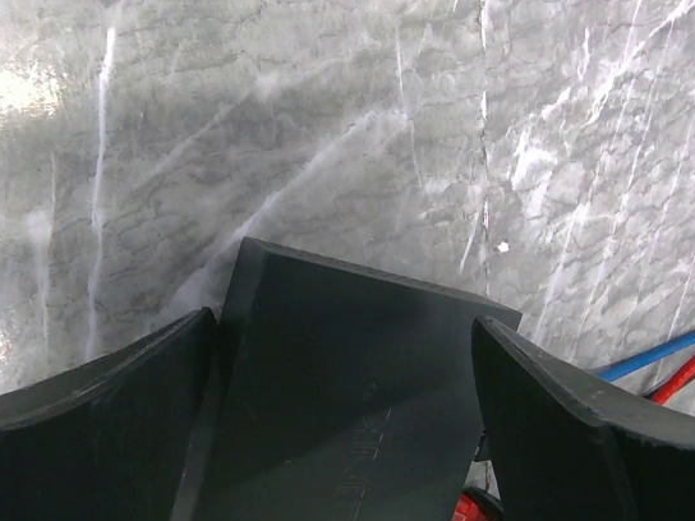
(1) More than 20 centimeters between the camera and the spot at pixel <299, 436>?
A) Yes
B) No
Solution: B
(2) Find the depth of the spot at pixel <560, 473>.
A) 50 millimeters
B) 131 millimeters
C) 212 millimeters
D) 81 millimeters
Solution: D
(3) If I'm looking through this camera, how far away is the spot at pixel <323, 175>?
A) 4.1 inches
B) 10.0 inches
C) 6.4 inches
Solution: C
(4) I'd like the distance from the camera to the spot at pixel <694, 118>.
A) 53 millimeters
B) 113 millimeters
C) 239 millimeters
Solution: C
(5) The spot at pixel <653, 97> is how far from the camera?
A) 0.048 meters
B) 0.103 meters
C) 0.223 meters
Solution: C
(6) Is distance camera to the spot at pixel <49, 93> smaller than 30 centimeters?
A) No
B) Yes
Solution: B
